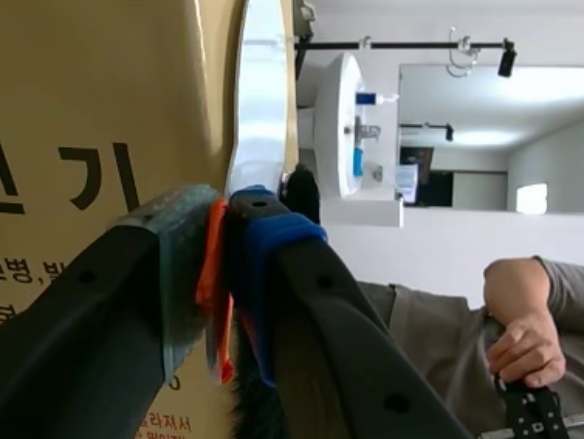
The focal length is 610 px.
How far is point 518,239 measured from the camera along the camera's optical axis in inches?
93.54

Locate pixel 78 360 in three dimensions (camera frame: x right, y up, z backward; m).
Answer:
(-0.026, -0.017, -0.073)

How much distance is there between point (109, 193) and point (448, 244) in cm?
240.2

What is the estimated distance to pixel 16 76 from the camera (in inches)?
4.34

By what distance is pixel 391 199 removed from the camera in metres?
2.324

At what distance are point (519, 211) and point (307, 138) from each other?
0.909 metres

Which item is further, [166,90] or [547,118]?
[547,118]

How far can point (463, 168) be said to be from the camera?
273.5 centimetres

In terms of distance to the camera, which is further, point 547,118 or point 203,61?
point 547,118

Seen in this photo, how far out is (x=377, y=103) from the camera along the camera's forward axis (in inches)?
94.02

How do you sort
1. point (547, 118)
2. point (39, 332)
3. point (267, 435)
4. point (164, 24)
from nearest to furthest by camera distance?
1. point (39, 332)
2. point (164, 24)
3. point (267, 435)
4. point (547, 118)

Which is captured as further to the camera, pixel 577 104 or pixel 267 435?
pixel 577 104

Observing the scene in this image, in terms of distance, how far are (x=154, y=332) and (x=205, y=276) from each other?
1.6 cm

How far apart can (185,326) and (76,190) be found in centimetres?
4.0

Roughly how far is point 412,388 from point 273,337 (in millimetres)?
35

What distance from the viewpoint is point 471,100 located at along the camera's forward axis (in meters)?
2.645

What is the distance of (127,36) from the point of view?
0.103 m

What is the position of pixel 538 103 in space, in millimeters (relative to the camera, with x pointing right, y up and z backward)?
(1049, 497, -2576)

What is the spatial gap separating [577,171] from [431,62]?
773 mm

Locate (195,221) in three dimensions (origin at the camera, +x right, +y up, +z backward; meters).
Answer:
(-0.017, 0.000, -0.104)

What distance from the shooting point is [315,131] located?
2255 millimetres

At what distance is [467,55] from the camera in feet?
7.218

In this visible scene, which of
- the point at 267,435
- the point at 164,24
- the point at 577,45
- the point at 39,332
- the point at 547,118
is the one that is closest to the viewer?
the point at 39,332
